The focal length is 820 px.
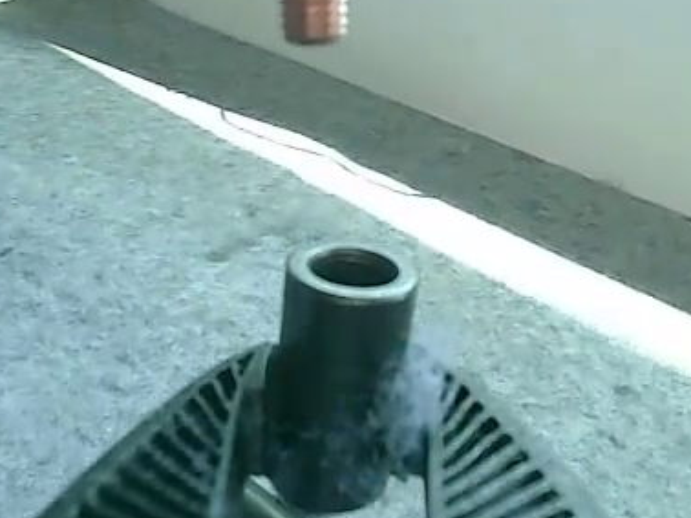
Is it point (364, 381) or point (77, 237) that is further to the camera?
point (77, 237)

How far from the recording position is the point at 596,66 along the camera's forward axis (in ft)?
1.57

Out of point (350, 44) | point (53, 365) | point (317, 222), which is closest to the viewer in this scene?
point (53, 365)

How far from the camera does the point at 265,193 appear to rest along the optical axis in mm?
445

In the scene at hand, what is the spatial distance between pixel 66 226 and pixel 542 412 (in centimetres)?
23.6

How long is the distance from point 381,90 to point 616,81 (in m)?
0.17

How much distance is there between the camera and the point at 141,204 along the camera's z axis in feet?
1.39

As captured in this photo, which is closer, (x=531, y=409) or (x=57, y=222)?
(x=531, y=409)

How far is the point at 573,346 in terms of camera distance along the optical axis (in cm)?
35.9

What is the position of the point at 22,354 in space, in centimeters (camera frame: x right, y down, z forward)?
(-12.3, 3.6, 32.3)

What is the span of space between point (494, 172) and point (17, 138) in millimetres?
277

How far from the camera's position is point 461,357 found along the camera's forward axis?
346 millimetres

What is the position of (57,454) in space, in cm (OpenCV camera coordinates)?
(-9.6, 6.5, 28.5)

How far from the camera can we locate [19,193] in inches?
16.58

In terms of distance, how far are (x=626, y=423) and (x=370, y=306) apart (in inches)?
9.82

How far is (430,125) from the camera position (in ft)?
1.79

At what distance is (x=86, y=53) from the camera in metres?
0.59

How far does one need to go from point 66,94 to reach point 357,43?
7.85 inches

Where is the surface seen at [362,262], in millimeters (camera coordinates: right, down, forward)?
(2, 1, 117)

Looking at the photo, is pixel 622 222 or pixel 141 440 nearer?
pixel 141 440

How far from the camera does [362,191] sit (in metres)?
0.46

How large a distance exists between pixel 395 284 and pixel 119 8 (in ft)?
2.10

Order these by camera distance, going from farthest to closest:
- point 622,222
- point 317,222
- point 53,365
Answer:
point 622,222, point 317,222, point 53,365
